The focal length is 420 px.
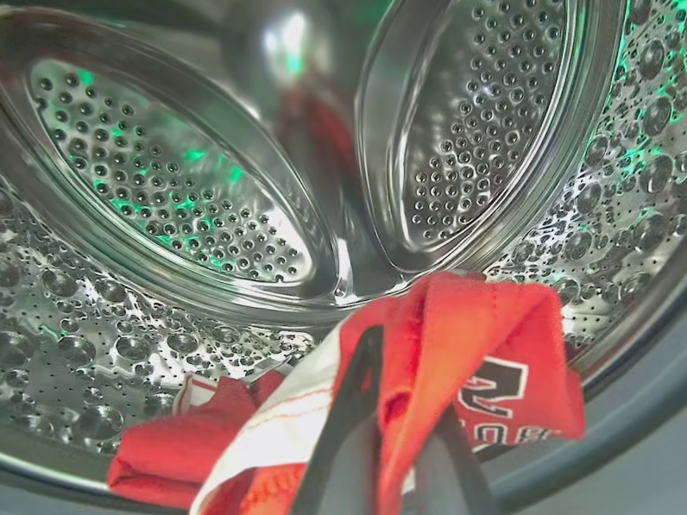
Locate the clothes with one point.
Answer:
[455,342]

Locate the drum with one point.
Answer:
(179, 204)

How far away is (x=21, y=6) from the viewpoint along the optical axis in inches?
11.95

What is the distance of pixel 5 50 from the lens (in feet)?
1.003

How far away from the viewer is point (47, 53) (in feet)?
1.049

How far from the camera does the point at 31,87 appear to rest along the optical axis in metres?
0.320
